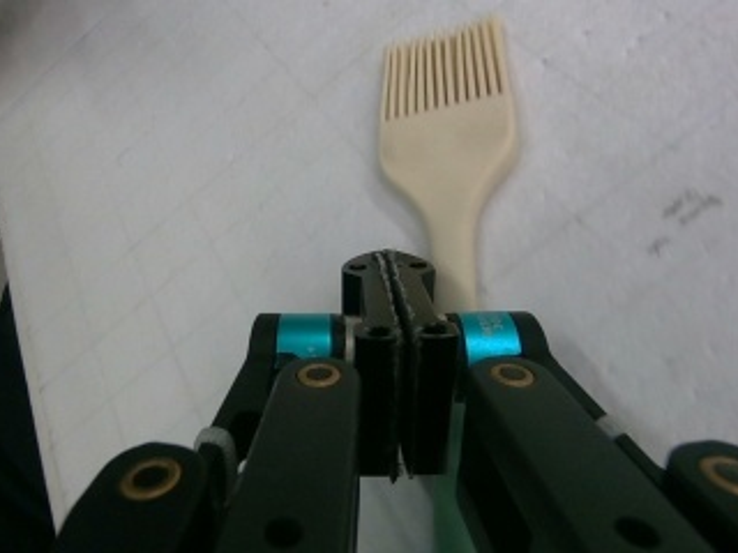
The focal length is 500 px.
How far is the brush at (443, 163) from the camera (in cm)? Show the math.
Real size ~ 3.0 cm
Opposite edges: (379, 163), (513, 163)
Size in the image = 513 - 379 = 134 px
Distance from the camera = focal length * real size / size in the image = 500 * 3.0 / 134 = 11.2 cm
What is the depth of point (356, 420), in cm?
6.0
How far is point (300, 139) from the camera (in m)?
0.14
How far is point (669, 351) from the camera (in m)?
0.09
